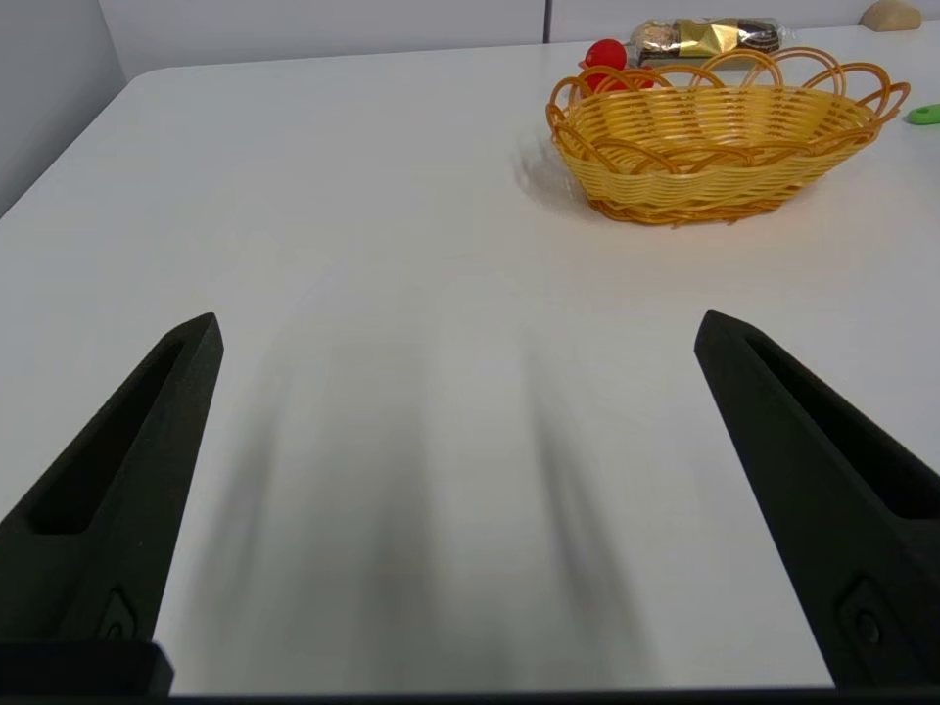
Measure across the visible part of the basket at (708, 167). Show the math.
True span ≈ 17.1 cm
Edge pixels: (562, 156), (893, 117)
Span in the image = √((893 - 562)² + (156 - 117)²) = 333 px
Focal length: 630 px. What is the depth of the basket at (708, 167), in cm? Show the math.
Depth = focal length × true span / span in the image = 630 × 17.1 / 333 = 32.4 cm
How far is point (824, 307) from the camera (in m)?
0.28
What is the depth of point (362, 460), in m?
0.23
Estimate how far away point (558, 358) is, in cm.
25.9
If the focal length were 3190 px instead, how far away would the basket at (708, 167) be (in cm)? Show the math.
Depth = focal length × true span / span in the image = 3190 × 17.1 / 333 = 163.8 cm
